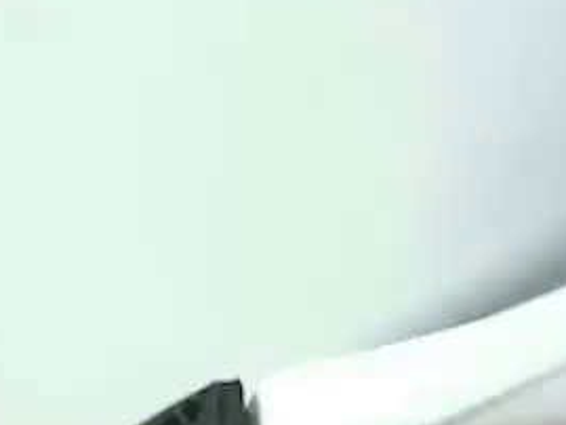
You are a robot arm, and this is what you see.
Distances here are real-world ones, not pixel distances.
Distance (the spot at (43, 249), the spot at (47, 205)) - 3 cm
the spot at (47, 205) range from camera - 49 cm
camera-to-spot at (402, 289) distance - 56 cm
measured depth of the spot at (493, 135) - 53 cm
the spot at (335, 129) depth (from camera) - 51 cm
